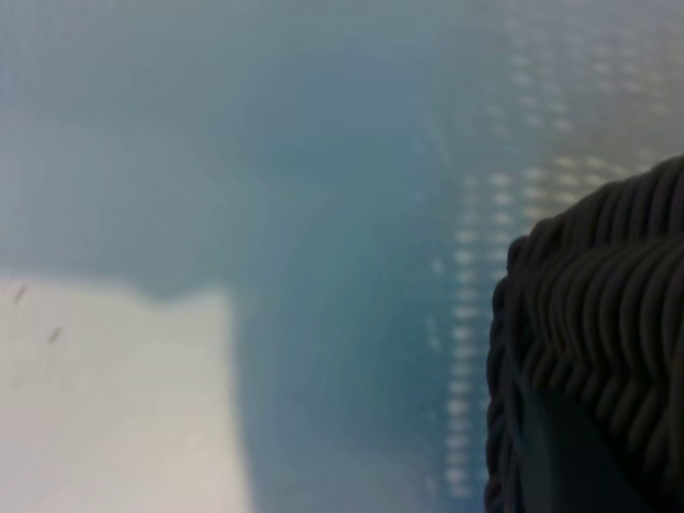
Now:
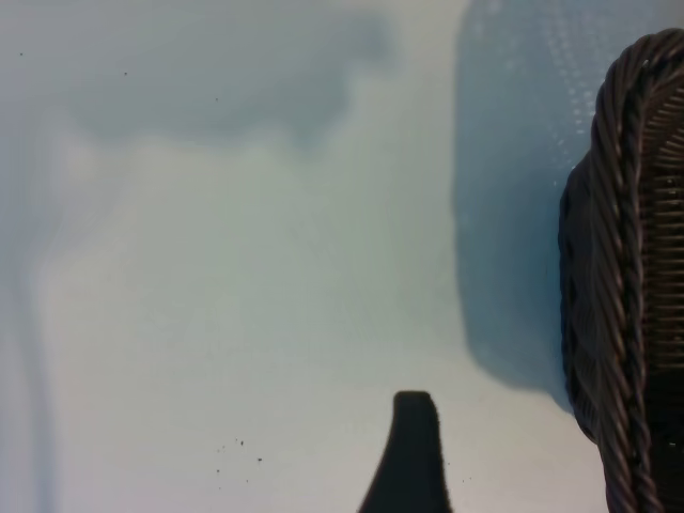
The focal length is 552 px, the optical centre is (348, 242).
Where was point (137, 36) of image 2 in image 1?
out of view
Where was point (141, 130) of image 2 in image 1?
out of view
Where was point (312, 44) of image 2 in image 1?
out of view
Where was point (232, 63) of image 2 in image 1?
out of view
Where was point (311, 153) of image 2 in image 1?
out of view
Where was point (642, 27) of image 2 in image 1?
out of view
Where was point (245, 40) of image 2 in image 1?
out of view
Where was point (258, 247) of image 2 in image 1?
out of view
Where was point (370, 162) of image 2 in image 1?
out of view
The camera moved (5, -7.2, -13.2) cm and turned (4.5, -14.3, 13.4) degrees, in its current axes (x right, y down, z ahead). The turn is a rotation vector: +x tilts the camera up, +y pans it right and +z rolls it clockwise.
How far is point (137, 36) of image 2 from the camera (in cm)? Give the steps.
In image 1: out of view, so can't triangulate
Depth ≈ 28.8 cm
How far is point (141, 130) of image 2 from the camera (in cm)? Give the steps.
In image 1: out of view, so can't triangulate
Depth ≈ 28.8 cm
